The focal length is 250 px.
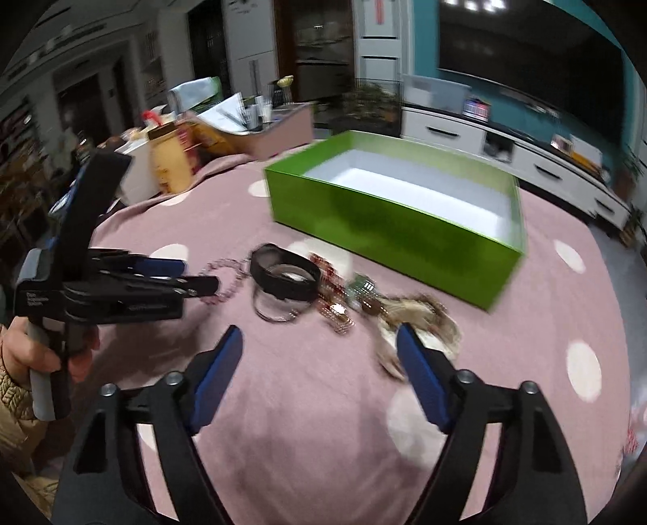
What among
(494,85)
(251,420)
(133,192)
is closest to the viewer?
(251,420)

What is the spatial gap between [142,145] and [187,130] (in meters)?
0.110

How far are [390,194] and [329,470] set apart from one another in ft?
1.137

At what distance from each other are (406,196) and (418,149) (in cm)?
7.9

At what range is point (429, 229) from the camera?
0.190m

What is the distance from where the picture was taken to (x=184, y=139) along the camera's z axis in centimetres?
43.6

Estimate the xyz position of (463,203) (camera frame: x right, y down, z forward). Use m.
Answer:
(0.222, -0.091, 0.332)

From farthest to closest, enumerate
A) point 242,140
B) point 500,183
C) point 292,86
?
point 292,86
point 242,140
point 500,183

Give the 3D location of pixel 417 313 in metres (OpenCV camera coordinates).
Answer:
(0.079, 0.041, 0.187)

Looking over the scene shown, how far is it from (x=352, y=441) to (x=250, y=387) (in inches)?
3.30

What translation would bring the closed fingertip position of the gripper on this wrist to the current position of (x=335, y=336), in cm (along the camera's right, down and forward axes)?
(1.1, 2.3, 6.5)

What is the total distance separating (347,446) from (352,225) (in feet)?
0.634

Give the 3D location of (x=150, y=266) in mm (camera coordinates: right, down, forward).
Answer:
(-167, 4, 205)

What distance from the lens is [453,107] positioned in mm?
1293

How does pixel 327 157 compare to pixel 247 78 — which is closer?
pixel 327 157

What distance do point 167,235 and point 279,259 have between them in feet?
0.674

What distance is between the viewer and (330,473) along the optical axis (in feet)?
0.381

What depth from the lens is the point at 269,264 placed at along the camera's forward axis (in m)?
0.231

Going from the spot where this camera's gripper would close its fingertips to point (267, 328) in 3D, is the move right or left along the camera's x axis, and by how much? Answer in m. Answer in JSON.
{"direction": "left", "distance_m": 0.045}

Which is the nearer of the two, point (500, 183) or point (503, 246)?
point (503, 246)

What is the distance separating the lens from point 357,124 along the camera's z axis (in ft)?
5.237

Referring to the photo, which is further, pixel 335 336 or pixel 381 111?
pixel 381 111

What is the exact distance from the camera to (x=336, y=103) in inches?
129.93

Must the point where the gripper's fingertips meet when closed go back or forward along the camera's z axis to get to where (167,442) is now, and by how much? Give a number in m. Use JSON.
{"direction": "back", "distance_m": 0.087}

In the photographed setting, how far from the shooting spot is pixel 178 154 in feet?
1.266

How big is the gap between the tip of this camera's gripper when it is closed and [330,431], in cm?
7.7

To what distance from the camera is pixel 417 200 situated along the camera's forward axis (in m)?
0.338
